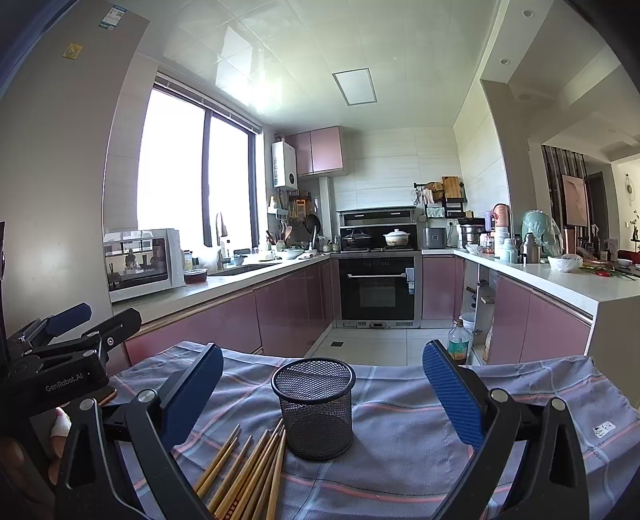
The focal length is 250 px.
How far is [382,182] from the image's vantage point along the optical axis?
8.982ft

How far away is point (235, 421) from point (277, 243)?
221.1 centimetres

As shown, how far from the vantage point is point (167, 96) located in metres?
1.17

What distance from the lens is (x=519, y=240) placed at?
1.26 m

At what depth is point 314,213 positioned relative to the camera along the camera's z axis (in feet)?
9.82

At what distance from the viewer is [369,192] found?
2.81 metres

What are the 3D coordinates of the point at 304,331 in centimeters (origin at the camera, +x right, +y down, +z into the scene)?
(-13.1, 41.6, 186.2)

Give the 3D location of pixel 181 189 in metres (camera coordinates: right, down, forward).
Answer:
(-1.016, -0.636, 1.485)

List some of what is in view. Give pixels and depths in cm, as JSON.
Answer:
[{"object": "ceiling", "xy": [256, 80], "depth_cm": 147.8}]

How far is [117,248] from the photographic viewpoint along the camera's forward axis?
0.65 meters

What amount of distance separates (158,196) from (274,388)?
1.60 metres

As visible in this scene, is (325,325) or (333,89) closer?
(333,89)

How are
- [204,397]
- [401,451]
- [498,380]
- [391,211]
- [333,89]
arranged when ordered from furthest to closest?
[391,211] > [333,89] > [498,380] > [401,451] > [204,397]

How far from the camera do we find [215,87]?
4.761ft

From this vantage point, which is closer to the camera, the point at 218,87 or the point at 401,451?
the point at 401,451

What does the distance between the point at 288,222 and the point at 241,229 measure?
60.5cm

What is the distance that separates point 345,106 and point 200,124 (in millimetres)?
1422

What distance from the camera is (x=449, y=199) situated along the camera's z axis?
2472mm
